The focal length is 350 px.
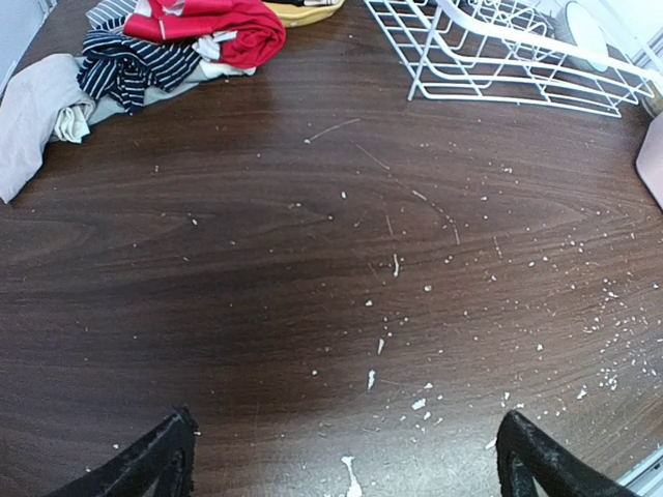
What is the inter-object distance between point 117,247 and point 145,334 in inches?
2.58

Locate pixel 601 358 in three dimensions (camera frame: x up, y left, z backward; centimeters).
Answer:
(-9.2, -23.9, -25.1)

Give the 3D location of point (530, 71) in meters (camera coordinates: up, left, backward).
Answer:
(0.242, -0.246, -0.363)

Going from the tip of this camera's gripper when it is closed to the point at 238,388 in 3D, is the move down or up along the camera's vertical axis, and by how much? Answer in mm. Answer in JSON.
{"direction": "down", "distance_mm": 28}

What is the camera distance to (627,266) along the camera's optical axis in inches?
11.55

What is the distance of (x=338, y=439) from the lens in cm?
19.8

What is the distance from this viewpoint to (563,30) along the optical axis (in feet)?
1.102

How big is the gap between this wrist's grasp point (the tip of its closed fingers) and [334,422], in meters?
0.119

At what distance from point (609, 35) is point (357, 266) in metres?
0.794

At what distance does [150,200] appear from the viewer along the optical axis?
0.737 ft

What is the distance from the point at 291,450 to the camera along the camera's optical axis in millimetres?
190

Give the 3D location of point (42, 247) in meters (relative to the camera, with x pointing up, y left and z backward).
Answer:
(0.008, 0.225, -0.196)

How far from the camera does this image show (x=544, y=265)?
0.881 feet

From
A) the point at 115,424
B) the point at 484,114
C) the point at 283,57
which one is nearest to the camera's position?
the point at 115,424

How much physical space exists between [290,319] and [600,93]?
0.557 metres

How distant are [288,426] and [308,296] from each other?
3.30 inches

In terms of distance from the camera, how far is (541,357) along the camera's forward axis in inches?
9.46

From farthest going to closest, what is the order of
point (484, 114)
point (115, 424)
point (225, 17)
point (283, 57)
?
point (484, 114) → point (283, 57) → point (225, 17) → point (115, 424)

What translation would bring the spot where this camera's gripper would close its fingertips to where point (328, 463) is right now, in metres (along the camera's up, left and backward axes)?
(-0.075, 0.009, -0.098)

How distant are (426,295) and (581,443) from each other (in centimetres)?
19.9

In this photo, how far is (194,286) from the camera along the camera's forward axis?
212 millimetres

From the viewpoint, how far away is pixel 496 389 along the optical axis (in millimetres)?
226

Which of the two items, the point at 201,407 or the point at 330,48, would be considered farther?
the point at 330,48

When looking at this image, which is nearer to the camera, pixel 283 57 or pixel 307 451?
pixel 307 451

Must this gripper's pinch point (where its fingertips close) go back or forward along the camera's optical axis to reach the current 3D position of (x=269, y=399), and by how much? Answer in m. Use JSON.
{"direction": "forward", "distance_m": 0.105}

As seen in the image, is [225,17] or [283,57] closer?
[225,17]

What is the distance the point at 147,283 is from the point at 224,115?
0.482ft
